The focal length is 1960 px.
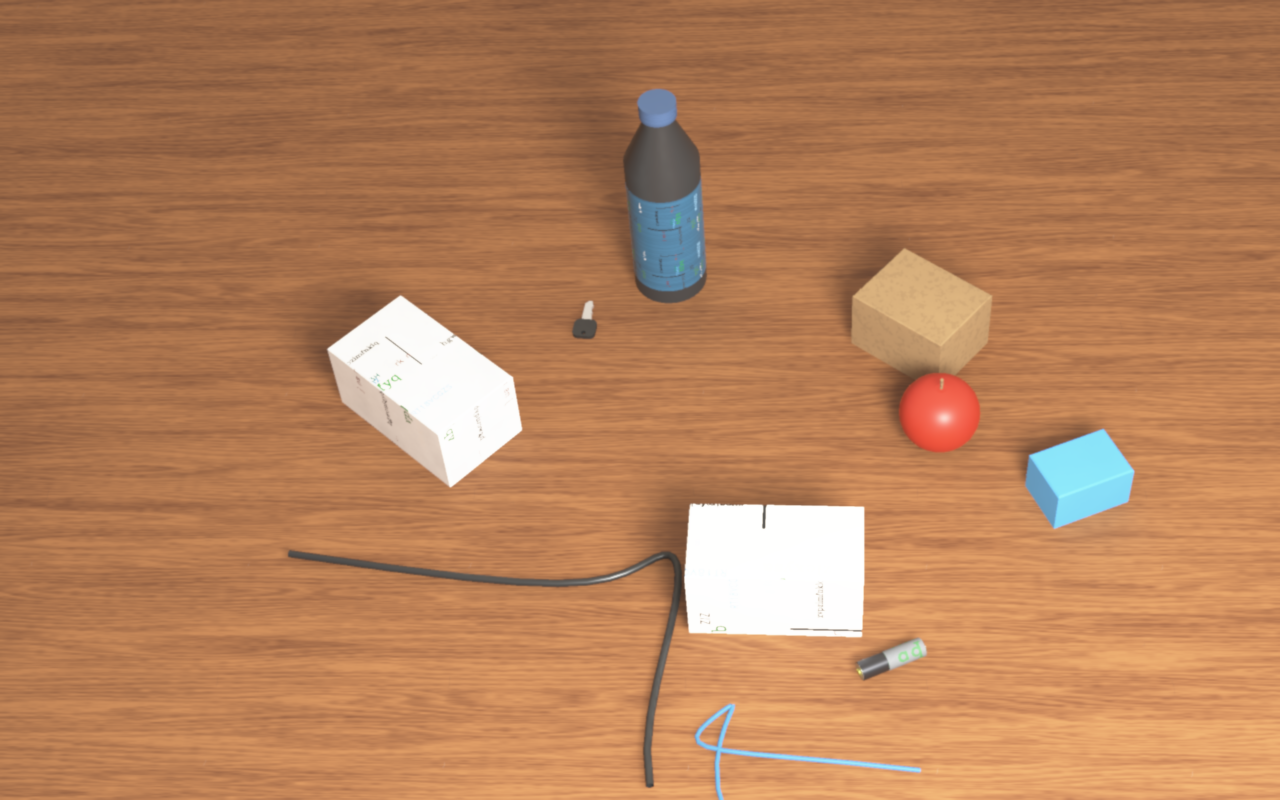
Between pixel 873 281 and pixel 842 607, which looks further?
pixel 873 281

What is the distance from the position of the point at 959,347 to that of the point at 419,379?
1.398 feet

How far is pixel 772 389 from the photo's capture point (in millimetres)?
1576

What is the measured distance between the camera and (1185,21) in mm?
1835

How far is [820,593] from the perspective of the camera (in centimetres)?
137.9

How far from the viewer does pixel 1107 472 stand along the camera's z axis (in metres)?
1.449

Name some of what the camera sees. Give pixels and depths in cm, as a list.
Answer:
- block (1079,478): 144.7 cm
- box (920,317): 153.8 cm

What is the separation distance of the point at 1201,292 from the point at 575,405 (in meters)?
0.524

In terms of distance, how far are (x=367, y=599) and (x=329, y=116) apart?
55.6 centimetres

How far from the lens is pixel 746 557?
1.383 meters

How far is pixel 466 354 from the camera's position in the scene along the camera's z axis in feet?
5.030

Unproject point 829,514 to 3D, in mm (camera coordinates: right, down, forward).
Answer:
(136, 82, 1403)

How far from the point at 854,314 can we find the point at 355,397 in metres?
0.406

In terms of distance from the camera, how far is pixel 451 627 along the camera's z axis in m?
1.447

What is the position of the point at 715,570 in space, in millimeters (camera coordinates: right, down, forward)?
(53, 120, 1378)

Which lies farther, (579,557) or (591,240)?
(591,240)

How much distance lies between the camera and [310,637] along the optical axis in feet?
4.756

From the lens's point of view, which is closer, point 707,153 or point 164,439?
point 164,439
